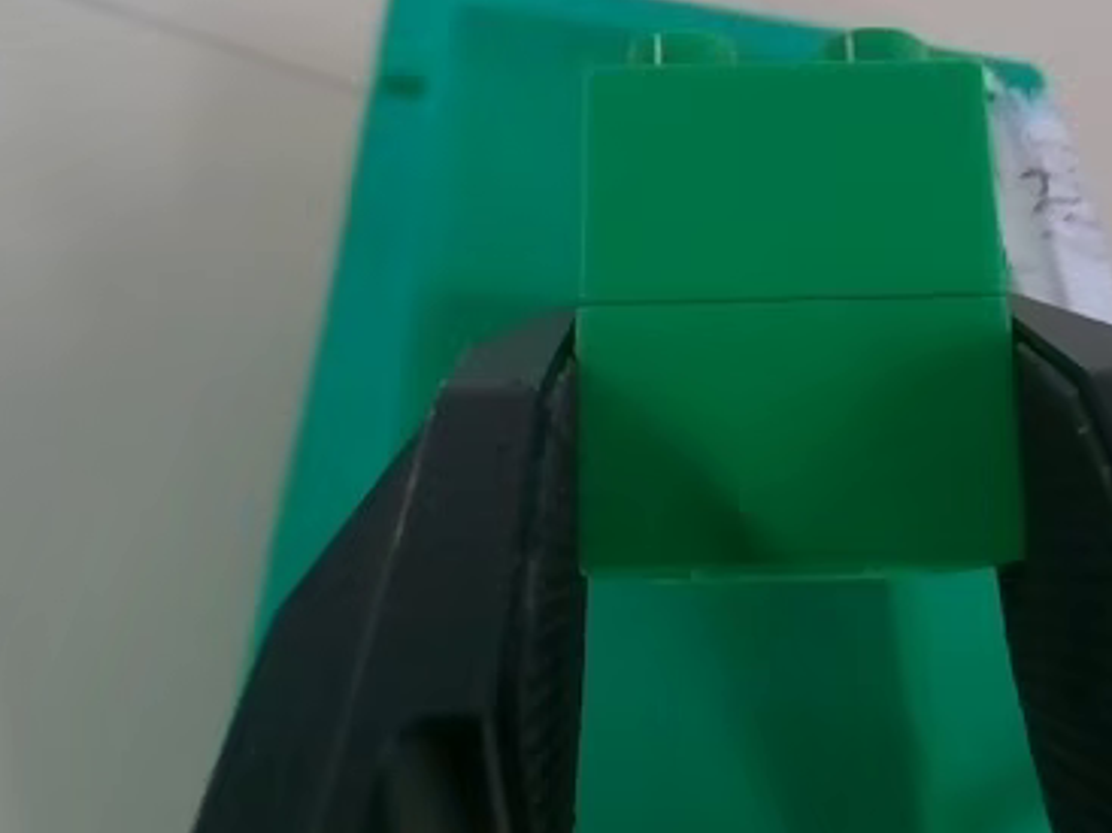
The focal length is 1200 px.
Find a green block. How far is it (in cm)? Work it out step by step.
Location: (795, 165)
Endpoints: (583, 186), (995, 176)
Span in the image = sqrt((995 - 583)^2 + (186 - 176)^2) = 412 px
Real span: about 3.0 cm
Depth = focal length * real span / span in the image = 1200 * 3.0 / 412 = 8.7 cm
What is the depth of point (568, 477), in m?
0.079
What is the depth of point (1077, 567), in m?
0.071
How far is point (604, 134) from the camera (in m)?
0.089
